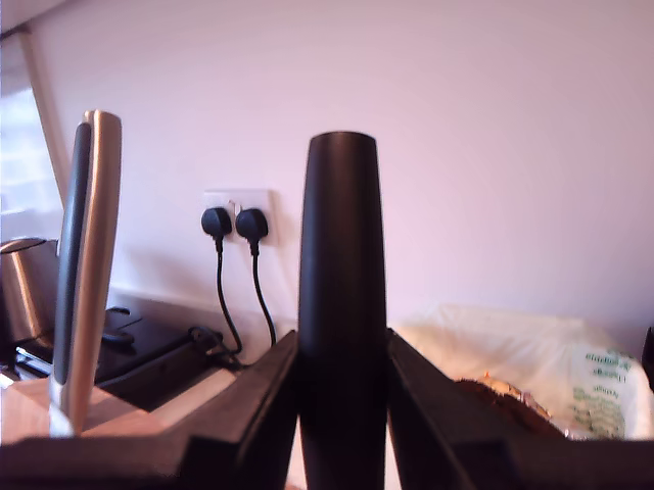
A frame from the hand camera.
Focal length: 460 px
Depth check: is the point at (171, 187) in front of the point at (421, 313) from the camera's point of view? Answer yes or no. no
which one is more distant the point at (66, 231) or the point at (562, 394) point at (562, 394)
Is the point at (65, 420) further away from the camera than the point at (581, 251)? Answer yes or no. no
i need the depth for the point at (94, 127)
In millimeters, please. 198
